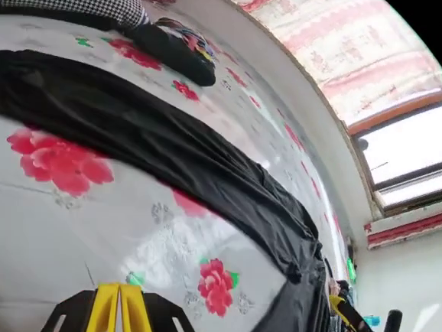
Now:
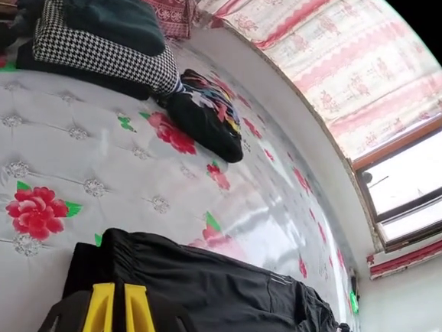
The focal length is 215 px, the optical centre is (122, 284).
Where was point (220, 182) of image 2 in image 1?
[188, 95]
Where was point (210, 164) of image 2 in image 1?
[177, 80]
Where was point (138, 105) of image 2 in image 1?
[102, 33]
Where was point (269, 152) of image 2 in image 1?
[255, 100]
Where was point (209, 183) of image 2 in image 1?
[176, 94]
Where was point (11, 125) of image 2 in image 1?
out of view
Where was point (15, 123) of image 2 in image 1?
out of view
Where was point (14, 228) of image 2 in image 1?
out of view
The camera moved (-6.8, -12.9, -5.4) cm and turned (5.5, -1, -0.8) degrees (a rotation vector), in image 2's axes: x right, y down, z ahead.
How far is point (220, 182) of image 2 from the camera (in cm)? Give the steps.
Same point in image 1: (188, 95)
Lens distortion: too large to triangulate
Depth ≈ 42.1 cm
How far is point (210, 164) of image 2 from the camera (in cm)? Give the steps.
Same point in image 1: (177, 80)
Lens distortion: too large to triangulate
Depth ≈ 42.5 cm
